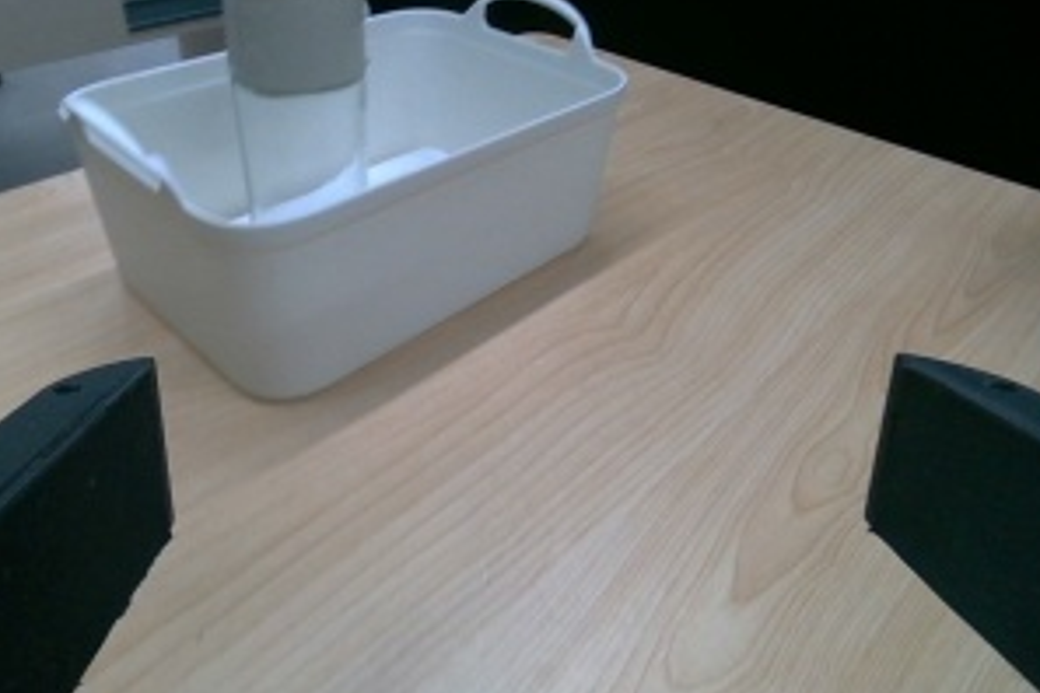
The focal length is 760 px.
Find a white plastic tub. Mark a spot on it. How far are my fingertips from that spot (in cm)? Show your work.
Where the fingertips would meet: at (499, 390), depth ≈ 11.4 cm
White plastic tub: at (295, 288), depth ≈ 29.8 cm
Forward = object depth - fingertip depth = 29.8 - 11.4 = 18.4 cm
Right of the fingertips ≈ -6.4 cm
Down from the fingertips ≈ -2.7 cm
Distance = sqrt(forward^2 + right^2 + down^2) = sqrt(18.4^2 + (-6.4)^2 + (-2.7)^2) = 19.7 cm
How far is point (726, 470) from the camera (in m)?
0.317
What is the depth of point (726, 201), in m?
0.500
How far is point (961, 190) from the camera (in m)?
0.523
